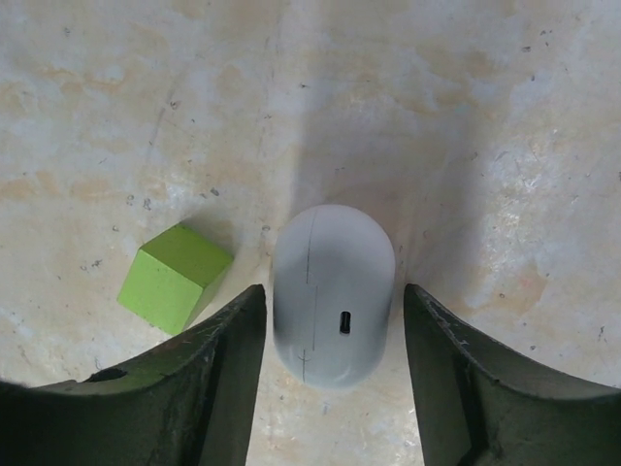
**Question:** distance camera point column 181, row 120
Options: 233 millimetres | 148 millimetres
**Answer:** 148 millimetres

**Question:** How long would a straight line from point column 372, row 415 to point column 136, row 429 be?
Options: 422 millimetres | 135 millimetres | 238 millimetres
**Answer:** 135 millimetres

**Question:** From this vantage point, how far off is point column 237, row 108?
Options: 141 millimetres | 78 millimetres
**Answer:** 141 millimetres

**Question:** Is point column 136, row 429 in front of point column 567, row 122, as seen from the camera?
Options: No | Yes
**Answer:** Yes

